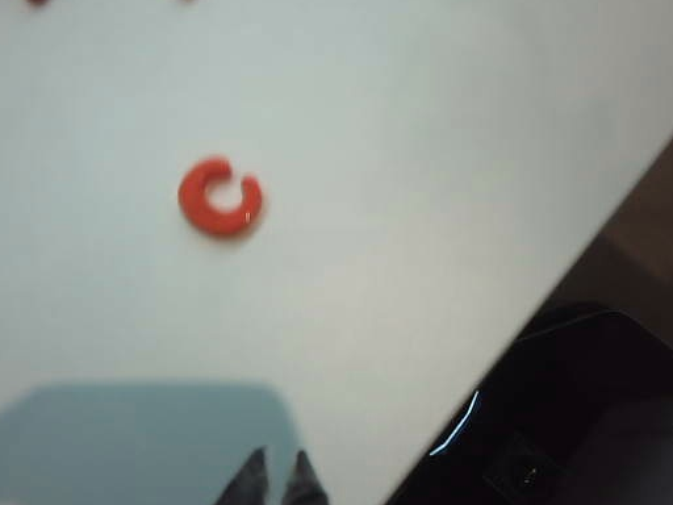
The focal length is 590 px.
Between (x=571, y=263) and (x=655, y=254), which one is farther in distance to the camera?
(x=655, y=254)

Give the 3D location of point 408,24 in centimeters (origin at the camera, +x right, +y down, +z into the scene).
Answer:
(2.3, -7.4, 19.2)

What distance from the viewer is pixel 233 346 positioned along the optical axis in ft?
0.554

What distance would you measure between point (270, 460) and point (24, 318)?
0.079m

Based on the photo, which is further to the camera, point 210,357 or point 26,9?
point 26,9

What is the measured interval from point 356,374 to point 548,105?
10.3 cm

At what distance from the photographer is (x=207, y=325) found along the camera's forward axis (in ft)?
0.557

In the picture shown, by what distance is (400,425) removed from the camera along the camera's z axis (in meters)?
0.166

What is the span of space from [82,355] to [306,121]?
0.308 feet

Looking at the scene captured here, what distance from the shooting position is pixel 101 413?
16.4 cm

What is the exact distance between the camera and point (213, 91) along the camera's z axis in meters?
0.185

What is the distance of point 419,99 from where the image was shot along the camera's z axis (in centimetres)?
18.7

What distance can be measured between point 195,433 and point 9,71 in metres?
0.124

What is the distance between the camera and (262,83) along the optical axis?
18.6 centimetres

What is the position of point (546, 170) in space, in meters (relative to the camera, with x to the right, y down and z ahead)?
(0.064, -0.025, 0.183)

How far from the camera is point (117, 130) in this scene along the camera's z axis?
181mm

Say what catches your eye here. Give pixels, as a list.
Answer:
- open ring (221, 197)
